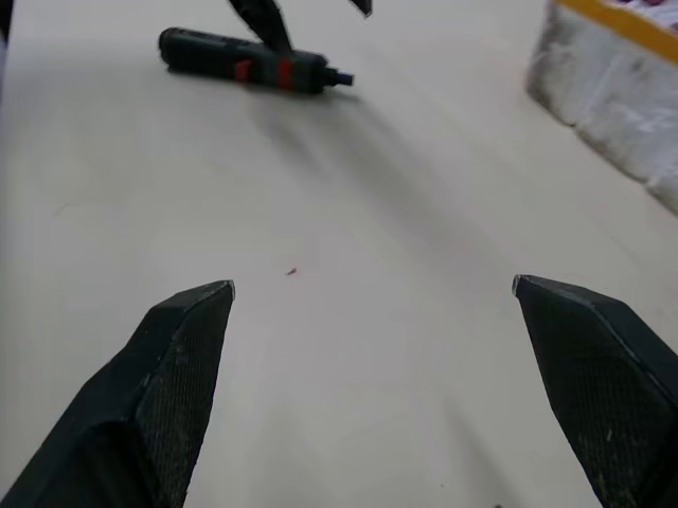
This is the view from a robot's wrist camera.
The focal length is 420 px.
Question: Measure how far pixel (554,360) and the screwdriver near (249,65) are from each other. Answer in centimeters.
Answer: ~36.4 centimeters.

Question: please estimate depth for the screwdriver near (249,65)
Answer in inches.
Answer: ~14.5 inches.

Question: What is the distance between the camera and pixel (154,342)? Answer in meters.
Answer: ~0.067 meters.

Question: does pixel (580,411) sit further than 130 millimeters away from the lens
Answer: No.

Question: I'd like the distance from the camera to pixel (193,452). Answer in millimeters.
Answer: ~74 millimeters.

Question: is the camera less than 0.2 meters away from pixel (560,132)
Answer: No.

